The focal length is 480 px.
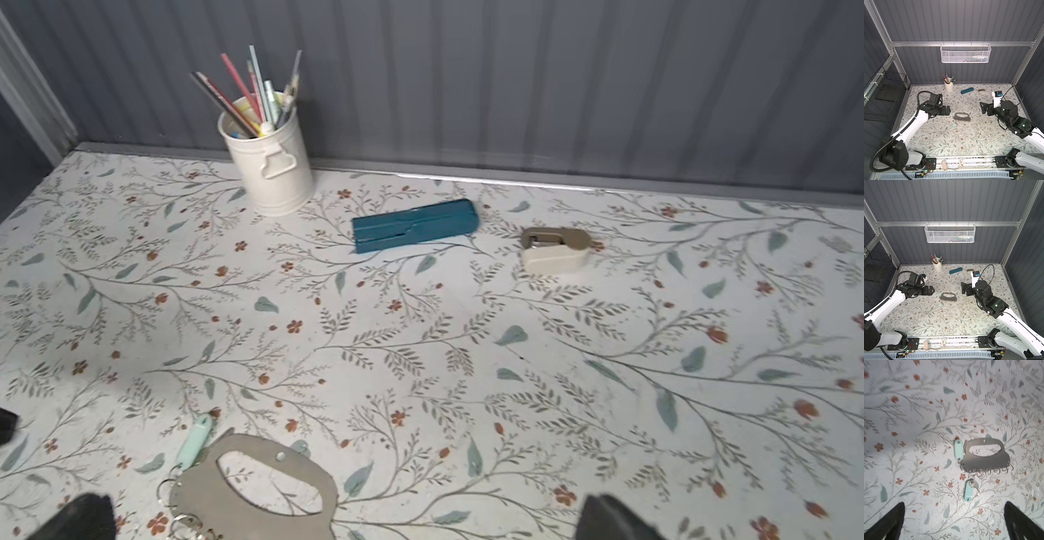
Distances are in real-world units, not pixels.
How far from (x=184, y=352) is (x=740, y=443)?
0.496 metres

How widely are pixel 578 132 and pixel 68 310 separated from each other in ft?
2.098

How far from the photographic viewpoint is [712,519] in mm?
388

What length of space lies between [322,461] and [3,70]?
0.735m

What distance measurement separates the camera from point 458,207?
54.3cm

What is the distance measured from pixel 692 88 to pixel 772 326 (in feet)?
0.764

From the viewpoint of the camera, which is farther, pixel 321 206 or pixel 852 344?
pixel 321 206

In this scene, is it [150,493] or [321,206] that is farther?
[321,206]

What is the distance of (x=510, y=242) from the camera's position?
552 mm

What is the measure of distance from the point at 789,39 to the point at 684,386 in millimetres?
317

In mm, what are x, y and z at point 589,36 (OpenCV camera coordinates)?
(156, -225, 517)

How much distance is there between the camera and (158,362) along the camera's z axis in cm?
46.1

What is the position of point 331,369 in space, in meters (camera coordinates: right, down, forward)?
(-0.101, 0.090, 0.458)

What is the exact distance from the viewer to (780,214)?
1.856 ft

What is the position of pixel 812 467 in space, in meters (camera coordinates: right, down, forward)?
(0.271, 0.133, 0.412)

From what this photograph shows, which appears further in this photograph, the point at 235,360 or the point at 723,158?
the point at 723,158

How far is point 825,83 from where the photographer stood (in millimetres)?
523

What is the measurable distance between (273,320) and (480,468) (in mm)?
245

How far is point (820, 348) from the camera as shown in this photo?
471mm

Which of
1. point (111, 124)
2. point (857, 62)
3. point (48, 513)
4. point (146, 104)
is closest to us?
point (48, 513)

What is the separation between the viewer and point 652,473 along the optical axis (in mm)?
406

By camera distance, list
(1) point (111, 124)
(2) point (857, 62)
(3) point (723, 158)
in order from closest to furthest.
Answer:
1. (2) point (857, 62)
2. (3) point (723, 158)
3. (1) point (111, 124)

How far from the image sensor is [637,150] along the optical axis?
606 millimetres
